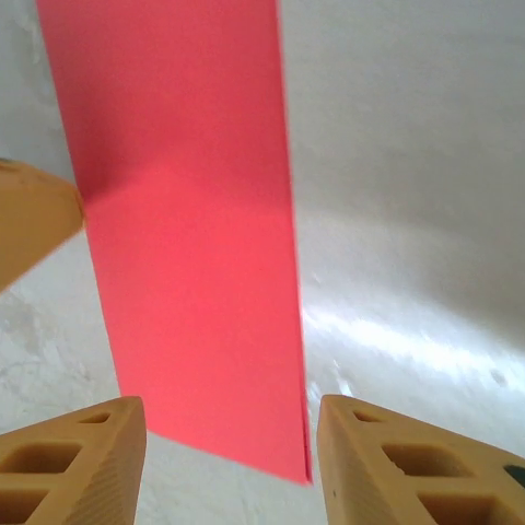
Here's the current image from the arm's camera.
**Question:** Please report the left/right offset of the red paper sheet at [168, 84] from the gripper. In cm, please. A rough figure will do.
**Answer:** 2 cm left

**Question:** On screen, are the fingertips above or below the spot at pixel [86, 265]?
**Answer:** below

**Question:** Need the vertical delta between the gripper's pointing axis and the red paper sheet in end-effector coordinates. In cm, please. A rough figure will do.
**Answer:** 6 cm up

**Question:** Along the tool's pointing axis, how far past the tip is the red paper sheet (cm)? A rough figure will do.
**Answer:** 8 cm

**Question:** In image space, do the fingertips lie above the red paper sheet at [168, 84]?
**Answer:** no

